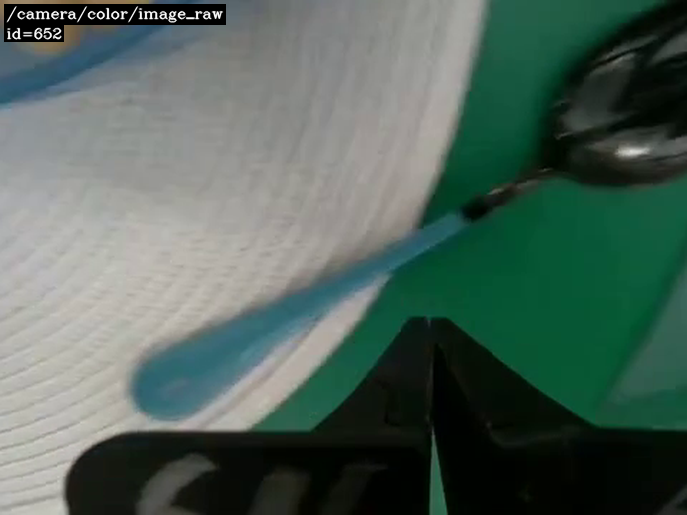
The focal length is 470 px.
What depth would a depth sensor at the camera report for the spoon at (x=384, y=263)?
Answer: 13.2 centimetres
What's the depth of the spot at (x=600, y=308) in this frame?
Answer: 14.7 centimetres
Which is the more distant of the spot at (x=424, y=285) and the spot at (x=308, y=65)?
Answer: the spot at (x=424, y=285)
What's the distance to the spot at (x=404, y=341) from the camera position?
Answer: 8.9 centimetres
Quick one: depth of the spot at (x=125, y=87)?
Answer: 12.5 centimetres
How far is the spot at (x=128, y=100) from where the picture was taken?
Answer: 12.6 centimetres
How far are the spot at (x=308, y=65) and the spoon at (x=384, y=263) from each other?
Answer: 5.7 centimetres
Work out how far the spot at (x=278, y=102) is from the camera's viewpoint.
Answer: 12.4 centimetres
